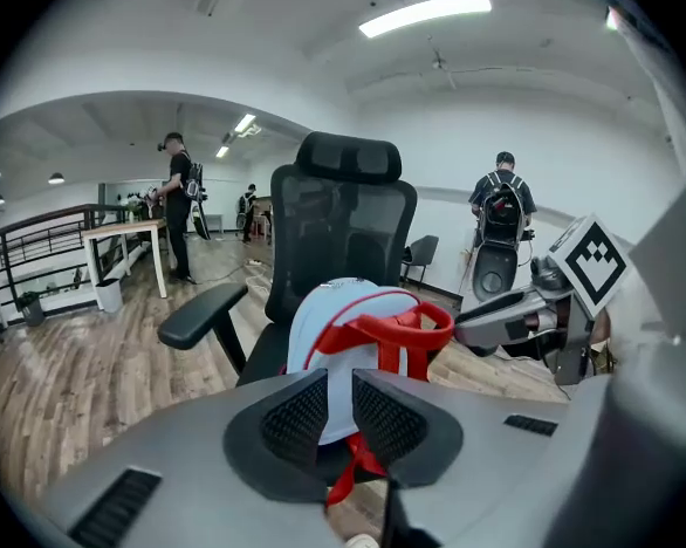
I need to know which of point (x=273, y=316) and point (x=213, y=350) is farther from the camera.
Point (x=213, y=350)
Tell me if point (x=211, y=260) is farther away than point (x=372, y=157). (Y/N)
Y
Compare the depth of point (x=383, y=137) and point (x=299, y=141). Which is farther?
Point (x=299, y=141)
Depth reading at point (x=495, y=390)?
About 88.7 cm
